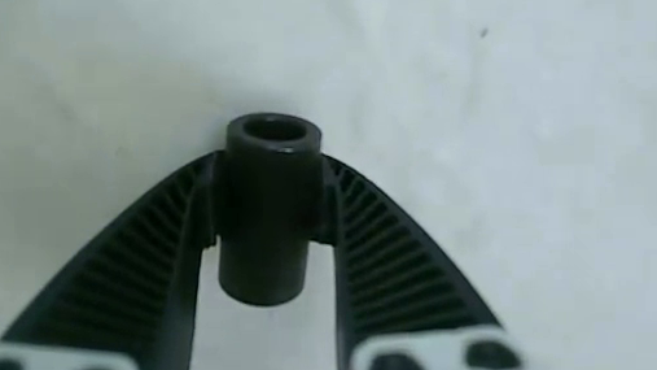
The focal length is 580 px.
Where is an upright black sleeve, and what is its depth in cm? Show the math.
Pixel: (270, 226)
Opposite edges: (271, 113), (271, 305)
Apparent size = 305 − 113 = 192 px
Actual size ≈ 4.1 cm
Distance = focal length × actual size / apparent size = 580 × 4.1 / 192 = 12.4 cm
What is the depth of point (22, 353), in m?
0.078
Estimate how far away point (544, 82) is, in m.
0.126
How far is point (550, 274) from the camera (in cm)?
13.9
